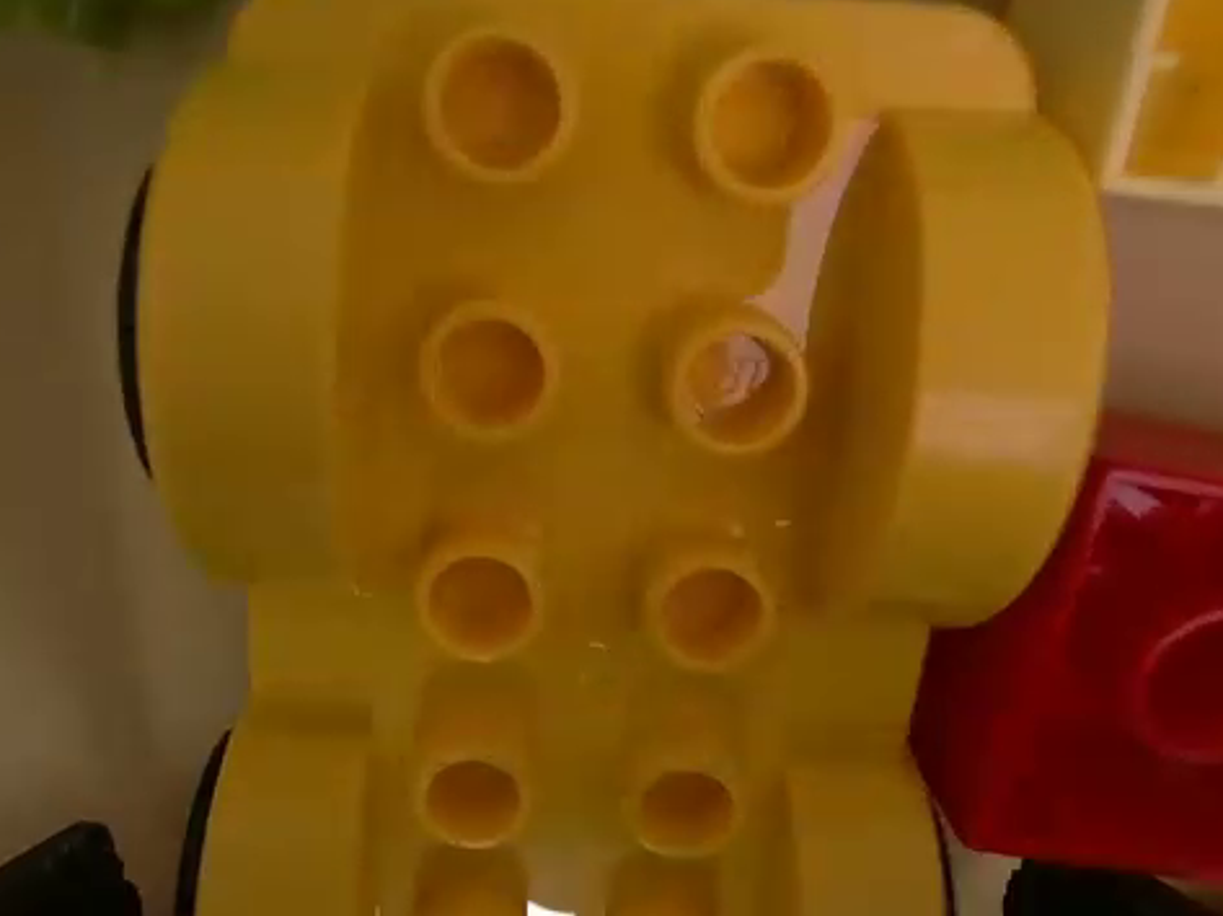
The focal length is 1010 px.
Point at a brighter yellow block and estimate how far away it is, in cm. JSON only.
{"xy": [598, 557], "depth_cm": 7.3}
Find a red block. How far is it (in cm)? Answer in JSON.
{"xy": [1154, 715], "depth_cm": 7.6}
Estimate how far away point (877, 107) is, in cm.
6.3
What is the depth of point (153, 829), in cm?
10.7
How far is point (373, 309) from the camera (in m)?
0.065
